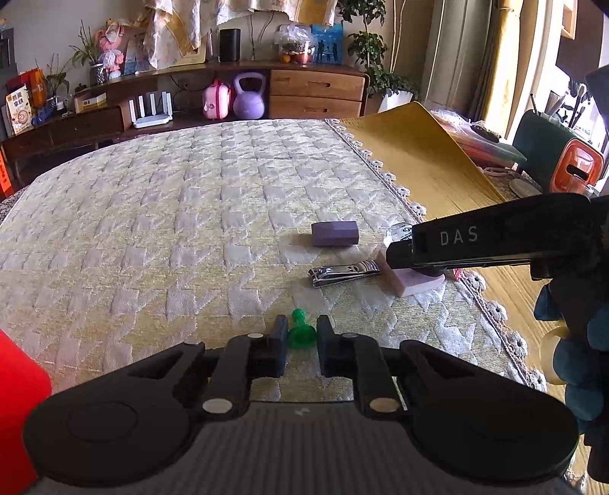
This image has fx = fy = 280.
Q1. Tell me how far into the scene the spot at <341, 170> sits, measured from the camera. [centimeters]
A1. 33.1 centimeters from the camera.

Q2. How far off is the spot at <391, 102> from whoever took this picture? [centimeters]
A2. Looks like 135.1 centimeters.

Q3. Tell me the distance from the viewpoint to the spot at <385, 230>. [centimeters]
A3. The depth is 25.2 centimeters.

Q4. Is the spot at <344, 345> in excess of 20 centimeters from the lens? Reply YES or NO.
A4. NO.

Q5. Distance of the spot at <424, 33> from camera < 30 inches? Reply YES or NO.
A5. NO.

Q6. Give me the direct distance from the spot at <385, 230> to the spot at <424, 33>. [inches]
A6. Estimated: 67.6 inches.

